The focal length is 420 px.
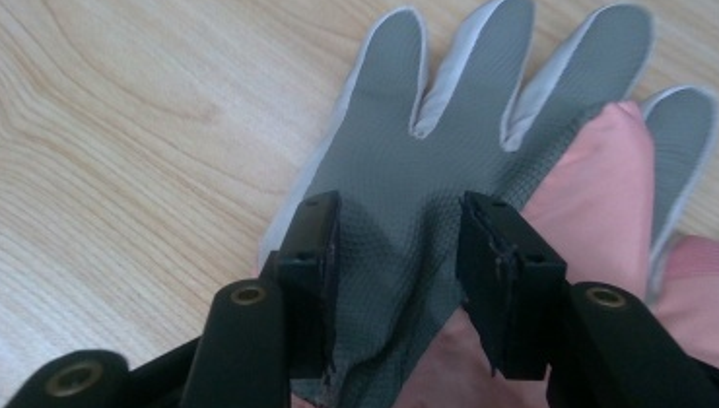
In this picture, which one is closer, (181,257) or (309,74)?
(181,257)

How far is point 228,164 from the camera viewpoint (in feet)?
0.473

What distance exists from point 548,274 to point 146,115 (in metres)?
0.138

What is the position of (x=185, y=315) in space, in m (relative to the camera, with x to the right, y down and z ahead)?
(-0.053, 0.034, 0.128)

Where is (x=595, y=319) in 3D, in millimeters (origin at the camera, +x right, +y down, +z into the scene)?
(36, 18, 63)

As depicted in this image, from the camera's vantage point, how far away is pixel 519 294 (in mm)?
73

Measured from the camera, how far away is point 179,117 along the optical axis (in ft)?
0.487

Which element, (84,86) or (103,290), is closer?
(103,290)

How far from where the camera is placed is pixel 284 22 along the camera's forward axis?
0.164 metres

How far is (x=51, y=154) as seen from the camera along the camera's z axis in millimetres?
141

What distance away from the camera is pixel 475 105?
117 mm

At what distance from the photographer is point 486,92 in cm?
12.0

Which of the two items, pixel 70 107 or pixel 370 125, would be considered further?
pixel 70 107

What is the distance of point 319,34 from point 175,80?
0.056 metres

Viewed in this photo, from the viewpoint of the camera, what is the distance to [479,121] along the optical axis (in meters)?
0.115

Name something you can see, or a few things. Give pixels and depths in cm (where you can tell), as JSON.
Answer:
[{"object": "pink glove", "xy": [599, 189]}, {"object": "grey glove", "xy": [490, 94], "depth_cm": 11.9}]

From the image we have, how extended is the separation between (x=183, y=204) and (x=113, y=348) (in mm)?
48

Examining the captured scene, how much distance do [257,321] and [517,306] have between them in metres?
0.044
